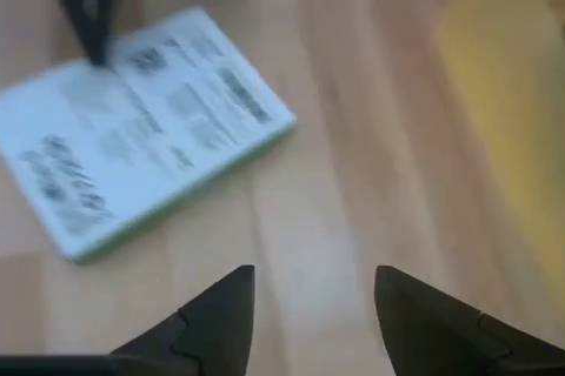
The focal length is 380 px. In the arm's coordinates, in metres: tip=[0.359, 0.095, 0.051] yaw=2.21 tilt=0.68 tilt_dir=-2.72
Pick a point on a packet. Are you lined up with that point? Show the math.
Packet: at (132, 122)
Spot straight below the gripper: (278, 299)
Error right in the picture: about -0.071 m
Error up in the picture: about 0.080 m
Picture right, in the arm's axes = (cos(yaw), sin(yaw)) = (cos(2.21), sin(2.21)) = (-0.597, 0.803)
Picture up, in the arm's axes = (-sin(yaw), cos(yaw)) = (-0.803, -0.597)
Move = error right * picture right + error up * picture up = -0.071 * (-0.597, 0.803) + 0.080 * (-0.803, -0.597) = (-0.022, -0.105) m
New position = tip + move = (0.359, 0.095) + (-0.022, -0.105) = (0.337, -0.010) m
Length of the move = sqrt((-0.022)^2 + (-0.105)^2) = 0.107 m
Lined up (within 0.02 m)? 0.107 >= 0.02, so no
